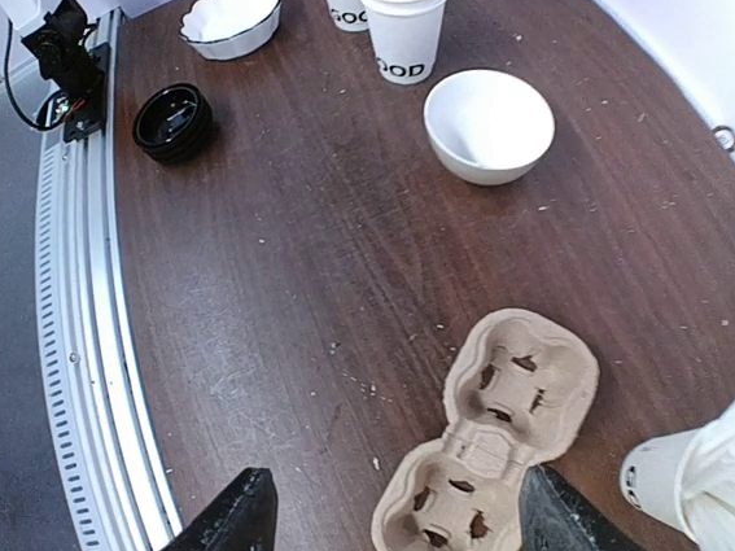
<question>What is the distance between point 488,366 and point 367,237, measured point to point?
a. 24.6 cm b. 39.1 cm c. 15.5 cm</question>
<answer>c. 15.5 cm</answer>
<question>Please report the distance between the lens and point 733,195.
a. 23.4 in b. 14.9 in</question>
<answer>b. 14.9 in</answer>
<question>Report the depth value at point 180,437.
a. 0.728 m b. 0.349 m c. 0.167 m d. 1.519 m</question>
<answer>b. 0.349 m</answer>
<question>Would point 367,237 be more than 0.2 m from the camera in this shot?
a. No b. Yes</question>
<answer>b. Yes</answer>
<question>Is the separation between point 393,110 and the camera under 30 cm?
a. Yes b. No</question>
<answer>b. No</answer>
